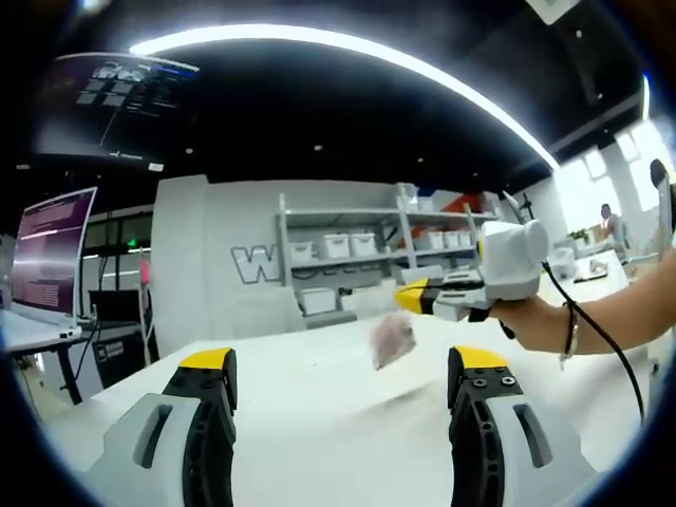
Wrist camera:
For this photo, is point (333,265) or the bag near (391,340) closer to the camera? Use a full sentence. Depth-wise, of point (333,265) and the bag near (391,340), the nearer is the bag near (391,340).
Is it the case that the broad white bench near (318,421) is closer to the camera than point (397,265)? yep
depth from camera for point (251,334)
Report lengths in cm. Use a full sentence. The estimated depth of point (251,334) from the camera is 117.4 cm.
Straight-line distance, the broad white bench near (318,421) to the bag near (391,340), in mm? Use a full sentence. A straight line from the broad white bench near (318,421) to the bag near (391,340) would be 144 mm long.
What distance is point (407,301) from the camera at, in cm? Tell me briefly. Point (407,301) has a depth from the camera of 26.3 cm.
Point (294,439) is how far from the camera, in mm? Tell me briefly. The distance between the lens and point (294,439) is 184 mm.
